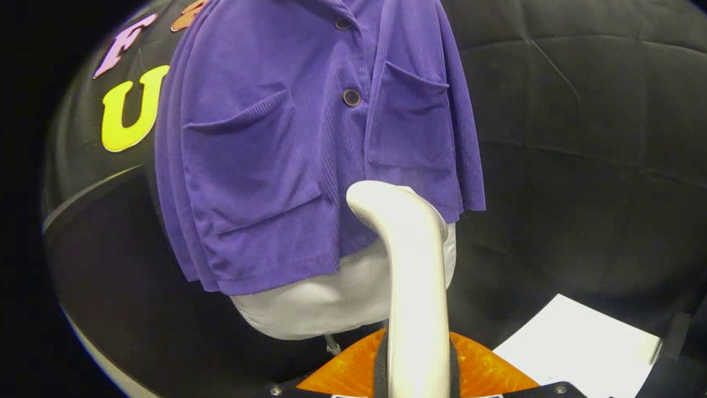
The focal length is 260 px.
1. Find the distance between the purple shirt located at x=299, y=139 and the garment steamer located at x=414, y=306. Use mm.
It's about 214 millimeters.
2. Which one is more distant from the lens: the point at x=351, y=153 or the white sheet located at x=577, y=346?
The white sheet located at x=577, y=346, by depth.
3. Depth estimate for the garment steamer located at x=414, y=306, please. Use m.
The depth is 0.108 meters.
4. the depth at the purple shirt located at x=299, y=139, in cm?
Estimated at 25.9 centimeters.
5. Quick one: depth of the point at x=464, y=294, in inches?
Depth: 33.4 inches.
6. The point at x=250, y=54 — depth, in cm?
It's roughly 22.7 centimeters from the lens.
